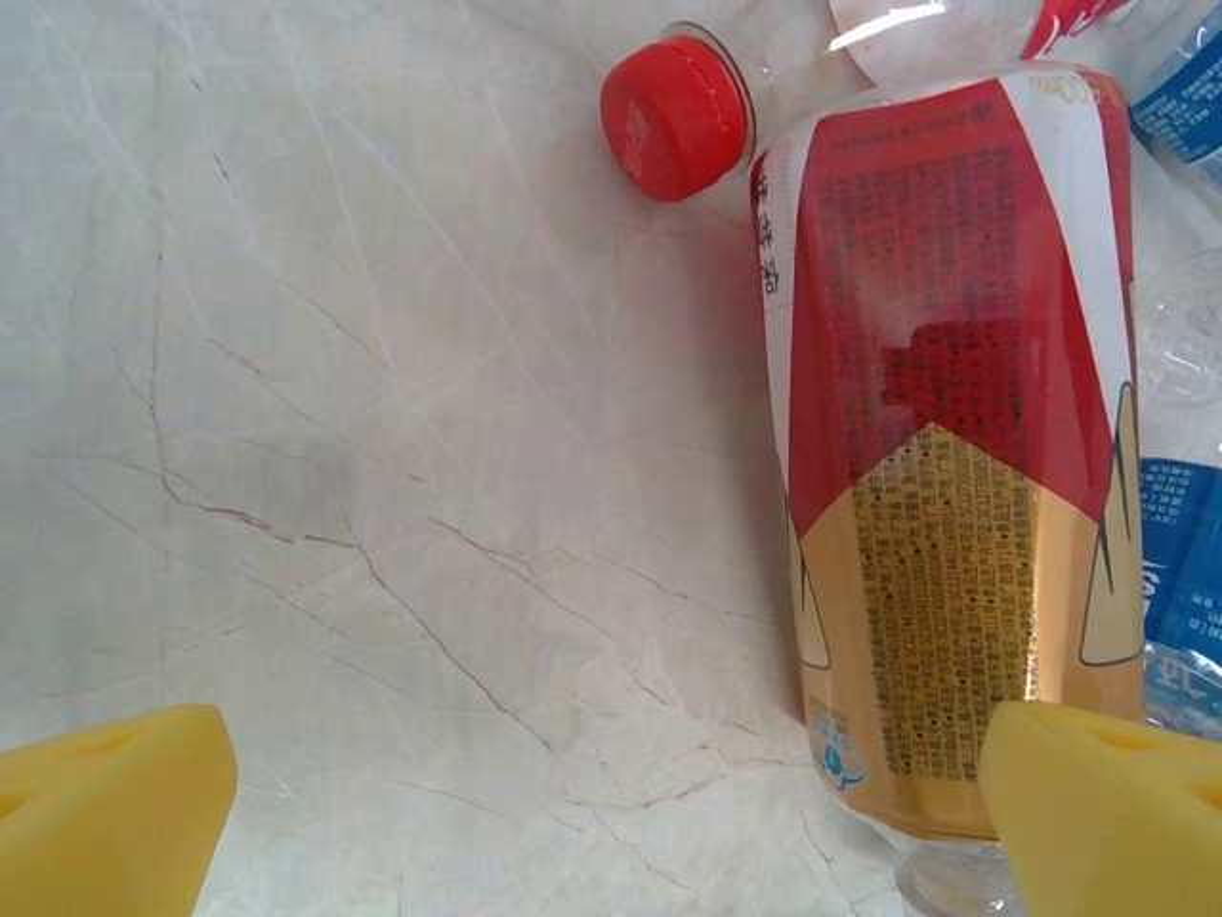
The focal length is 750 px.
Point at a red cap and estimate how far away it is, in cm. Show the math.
Pixel: (676, 128)
Edges: (641, 51), (709, 186)
Apparent size = √((709 - 641)² + (186 - 51)²) = 151 px
Physical size ≈ 2.9 cm
Distance = focal length · physical size / apparent size = 750 · 2.9 / 151 = 14.4 cm
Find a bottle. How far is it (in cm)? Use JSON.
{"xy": [944, 224], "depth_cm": 12.8}
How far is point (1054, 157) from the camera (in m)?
0.121
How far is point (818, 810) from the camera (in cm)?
18.7
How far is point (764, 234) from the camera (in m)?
0.148
